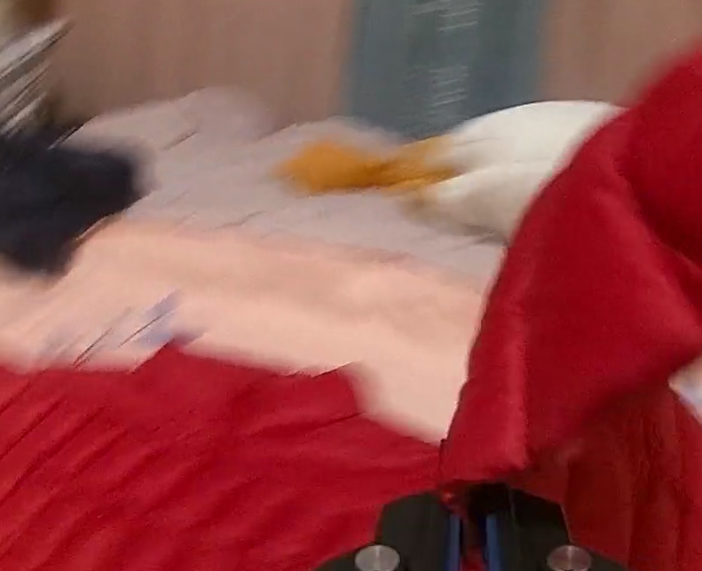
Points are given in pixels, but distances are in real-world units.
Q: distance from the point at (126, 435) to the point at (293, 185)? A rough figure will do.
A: 59 cm
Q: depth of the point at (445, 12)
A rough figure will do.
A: 114 cm
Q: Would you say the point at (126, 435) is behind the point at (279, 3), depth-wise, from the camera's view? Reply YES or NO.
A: NO
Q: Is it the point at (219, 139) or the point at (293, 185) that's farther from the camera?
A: the point at (219, 139)
